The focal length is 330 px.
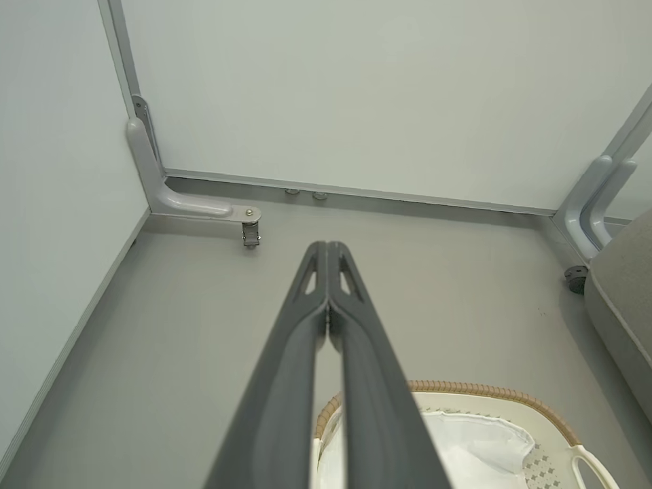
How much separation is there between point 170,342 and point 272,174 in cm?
42.2

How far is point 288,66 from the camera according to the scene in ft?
2.00

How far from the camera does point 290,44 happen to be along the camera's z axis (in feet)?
1.93

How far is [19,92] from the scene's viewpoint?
1.050ft

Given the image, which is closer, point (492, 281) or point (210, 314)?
point (210, 314)

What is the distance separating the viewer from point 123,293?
23.77 inches

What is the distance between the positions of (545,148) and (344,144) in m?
0.43

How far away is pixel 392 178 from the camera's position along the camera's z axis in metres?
0.78

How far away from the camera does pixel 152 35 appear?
1.884ft

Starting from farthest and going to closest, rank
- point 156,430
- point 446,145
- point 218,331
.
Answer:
point 446,145
point 218,331
point 156,430

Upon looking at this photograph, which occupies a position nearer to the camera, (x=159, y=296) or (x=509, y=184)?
(x=159, y=296)

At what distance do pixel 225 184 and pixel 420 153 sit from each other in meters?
0.50

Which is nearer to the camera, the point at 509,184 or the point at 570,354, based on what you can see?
the point at 570,354

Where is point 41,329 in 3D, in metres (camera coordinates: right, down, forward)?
(-0.341, 0.101, 0.371)

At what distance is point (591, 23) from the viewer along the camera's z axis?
0.56m

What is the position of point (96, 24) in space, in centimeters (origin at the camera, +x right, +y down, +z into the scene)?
(-31.5, -30.4, 44.0)

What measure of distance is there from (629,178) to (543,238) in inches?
8.72

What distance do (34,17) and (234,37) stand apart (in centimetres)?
31.4

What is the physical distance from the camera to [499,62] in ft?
1.99

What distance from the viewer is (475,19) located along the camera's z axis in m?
0.56

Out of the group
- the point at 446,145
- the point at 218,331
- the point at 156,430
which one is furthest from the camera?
the point at 446,145

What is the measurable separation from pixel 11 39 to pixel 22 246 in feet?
0.68

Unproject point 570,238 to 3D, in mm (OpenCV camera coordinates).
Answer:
(578, -14, 779)
